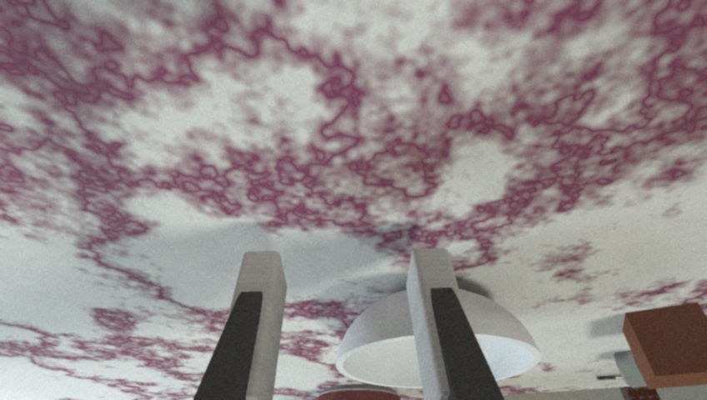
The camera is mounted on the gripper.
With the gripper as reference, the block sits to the right.
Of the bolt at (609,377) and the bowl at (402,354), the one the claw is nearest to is the bowl.
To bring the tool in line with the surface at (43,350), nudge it left.
